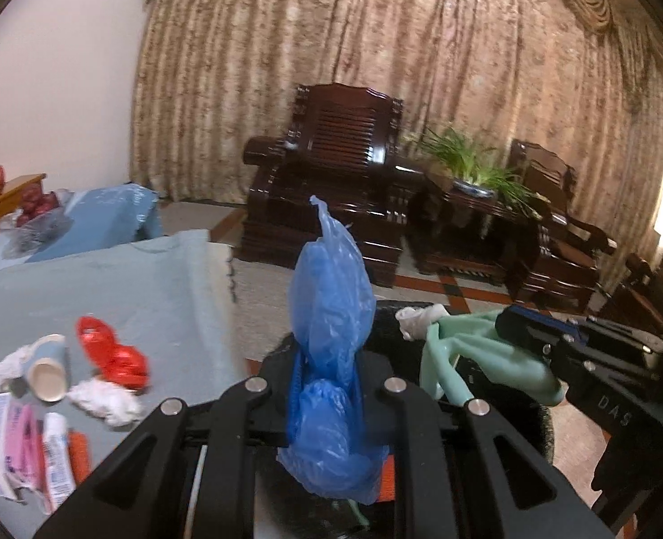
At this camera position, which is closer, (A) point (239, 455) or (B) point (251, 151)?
(A) point (239, 455)

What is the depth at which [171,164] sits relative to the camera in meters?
1.936

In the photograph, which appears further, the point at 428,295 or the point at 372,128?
the point at 372,128

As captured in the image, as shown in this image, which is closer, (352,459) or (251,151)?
(352,459)

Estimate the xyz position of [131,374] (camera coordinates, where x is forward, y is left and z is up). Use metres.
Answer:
(0.206, 0.198, -0.105)

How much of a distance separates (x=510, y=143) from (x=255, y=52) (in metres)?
2.042

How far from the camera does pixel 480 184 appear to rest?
4.515 feet

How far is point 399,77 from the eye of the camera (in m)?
1.553

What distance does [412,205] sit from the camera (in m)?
1.920

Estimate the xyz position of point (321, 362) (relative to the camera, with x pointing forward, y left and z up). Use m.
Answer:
(0.090, 0.003, -0.032)

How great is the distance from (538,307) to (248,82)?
257.0cm

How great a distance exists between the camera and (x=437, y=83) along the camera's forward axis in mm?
1478

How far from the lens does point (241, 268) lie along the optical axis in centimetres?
135.0

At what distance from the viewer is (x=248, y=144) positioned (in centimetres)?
114.6

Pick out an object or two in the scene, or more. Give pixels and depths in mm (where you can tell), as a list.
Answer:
- crumpled blue plastic bag (332, 331): 89 mm
- red bag (112, 354): 197 mm
- blue-clothed table (157, 295): 342 mm
- paper cup (47, 369)

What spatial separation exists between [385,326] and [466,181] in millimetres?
1372

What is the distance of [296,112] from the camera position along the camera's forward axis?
1.560 metres

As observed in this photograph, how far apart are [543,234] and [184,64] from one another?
2826 millimetres
